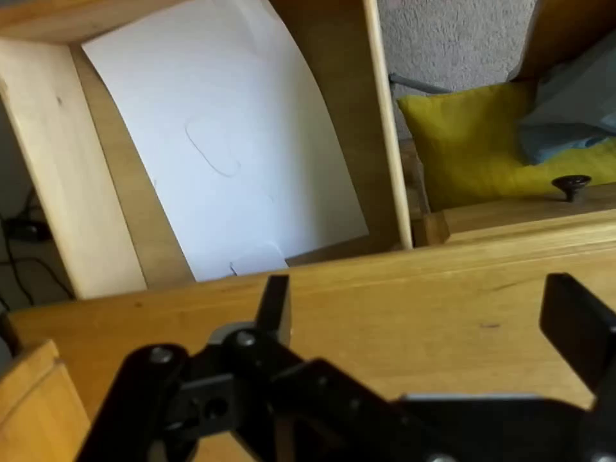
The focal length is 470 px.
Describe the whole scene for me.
The camera looks down past black gripper fingers at a light wooden surface with an open drawer beyond it. White paper with a faint curved line on it lies in the drawer. To the right there is a yellow cushion-like item with a grey-blue cloth on it, and grey carpet is visible at the top.
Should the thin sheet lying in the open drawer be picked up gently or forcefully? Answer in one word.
Gently
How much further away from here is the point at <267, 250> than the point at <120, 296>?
I'd say 125 millimetres.
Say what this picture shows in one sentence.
A black gripper is held over wooden furniture with an open drawer that has white paper inside.
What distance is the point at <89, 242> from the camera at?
Maybe 495 millimetres.
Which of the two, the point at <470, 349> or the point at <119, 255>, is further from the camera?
The point at <119, 255> is farther.
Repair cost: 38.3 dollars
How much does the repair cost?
38.3 dollars
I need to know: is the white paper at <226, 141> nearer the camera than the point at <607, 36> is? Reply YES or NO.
NO
